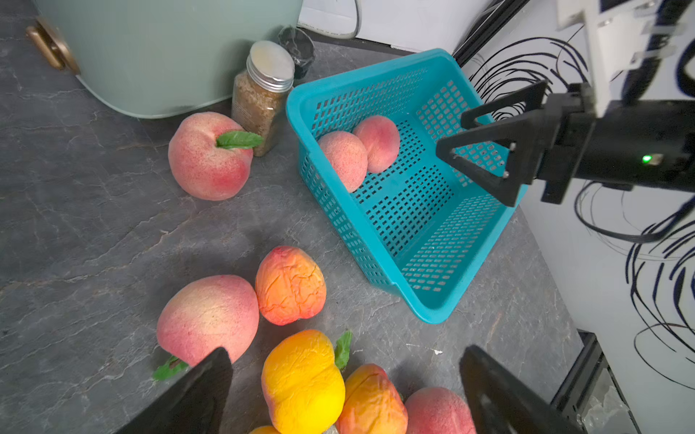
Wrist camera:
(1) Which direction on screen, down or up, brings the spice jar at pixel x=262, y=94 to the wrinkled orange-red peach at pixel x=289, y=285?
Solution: Down.
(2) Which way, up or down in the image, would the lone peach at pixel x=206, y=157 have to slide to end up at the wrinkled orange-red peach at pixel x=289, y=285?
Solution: Down.
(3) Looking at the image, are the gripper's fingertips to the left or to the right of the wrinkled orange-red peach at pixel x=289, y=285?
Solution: Right.
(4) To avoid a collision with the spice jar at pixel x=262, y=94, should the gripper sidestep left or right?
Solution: Right.
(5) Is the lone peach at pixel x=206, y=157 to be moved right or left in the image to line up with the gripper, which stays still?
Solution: Right.
